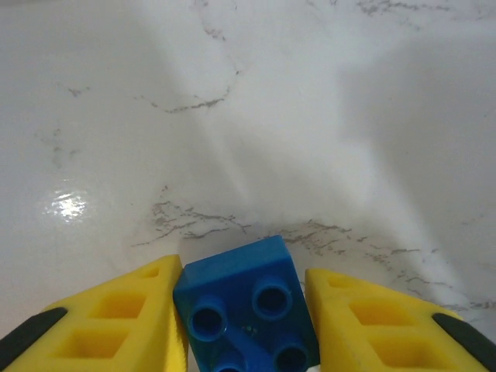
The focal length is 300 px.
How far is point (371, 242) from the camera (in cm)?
10.4
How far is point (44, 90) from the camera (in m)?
0.096
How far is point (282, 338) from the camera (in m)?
0.074
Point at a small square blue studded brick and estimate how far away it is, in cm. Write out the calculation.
Pixel: (244, 309)
Opposite edges: (189, 336), (304, 299)
Span in pixels = √((304 − 189)² + (336 − 299)²) = 121 px
Physical span ≈ 2.9 cm
Depth = focal length × physical span ÷ span in pixels = 300 × 2.9 ÷ 121 = 7.2 cm
